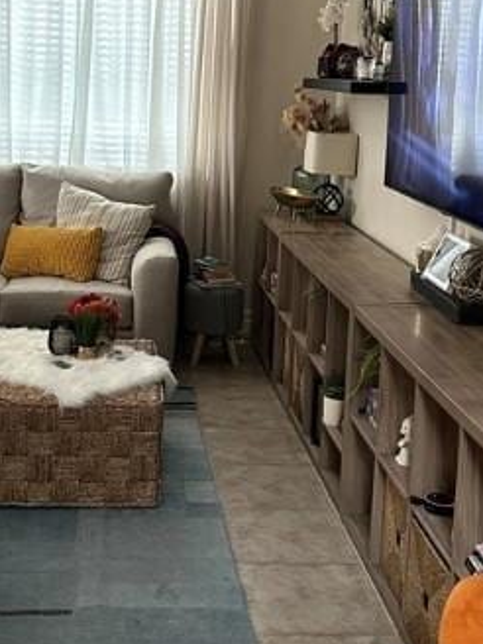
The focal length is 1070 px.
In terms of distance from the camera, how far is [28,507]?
3.40 meters

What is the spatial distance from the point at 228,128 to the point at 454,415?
3.06 meters

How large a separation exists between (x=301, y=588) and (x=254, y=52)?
302 centimetres

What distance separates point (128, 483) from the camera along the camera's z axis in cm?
343

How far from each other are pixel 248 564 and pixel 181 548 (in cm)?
20

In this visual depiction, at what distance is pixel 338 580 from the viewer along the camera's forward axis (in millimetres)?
3086

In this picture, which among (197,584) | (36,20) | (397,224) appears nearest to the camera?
(197,584)

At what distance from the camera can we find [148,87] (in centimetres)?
517

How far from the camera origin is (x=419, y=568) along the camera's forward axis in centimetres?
272

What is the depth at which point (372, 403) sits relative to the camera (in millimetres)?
3377

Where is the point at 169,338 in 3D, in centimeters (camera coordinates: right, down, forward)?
(-30, 7, 450)

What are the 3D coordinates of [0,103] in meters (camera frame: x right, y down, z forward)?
(-1.17, -1.06, 5.09)

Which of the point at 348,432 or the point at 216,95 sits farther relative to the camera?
the point at 216,95

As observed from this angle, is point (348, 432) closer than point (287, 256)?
Yes

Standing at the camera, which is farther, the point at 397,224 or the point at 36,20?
the point at 36,20

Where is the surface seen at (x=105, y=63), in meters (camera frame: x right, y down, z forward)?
(-0.66, -1.25, 5.10)

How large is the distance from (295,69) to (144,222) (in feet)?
4.02

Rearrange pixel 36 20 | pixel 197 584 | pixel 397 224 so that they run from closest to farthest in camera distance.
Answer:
pixel 197 584
pixel 397 224
pixel 36 20

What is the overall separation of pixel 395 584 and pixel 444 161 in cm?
127

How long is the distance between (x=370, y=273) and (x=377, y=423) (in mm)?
774

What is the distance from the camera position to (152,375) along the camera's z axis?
3.50 m

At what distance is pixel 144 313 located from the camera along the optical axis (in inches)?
174

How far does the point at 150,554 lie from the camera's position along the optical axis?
315cm
